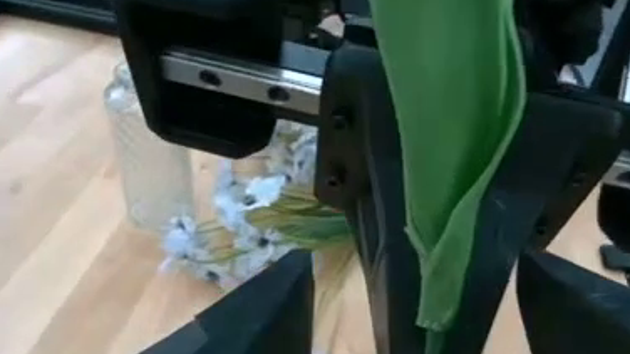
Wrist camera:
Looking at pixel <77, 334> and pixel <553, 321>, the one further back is pixel <77, 334>.
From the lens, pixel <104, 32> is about 26.7 inches away.
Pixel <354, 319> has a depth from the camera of 15.6 inches.
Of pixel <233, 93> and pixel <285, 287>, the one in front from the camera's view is pixel <285, 287>.
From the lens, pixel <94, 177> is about 19.4 inches away.
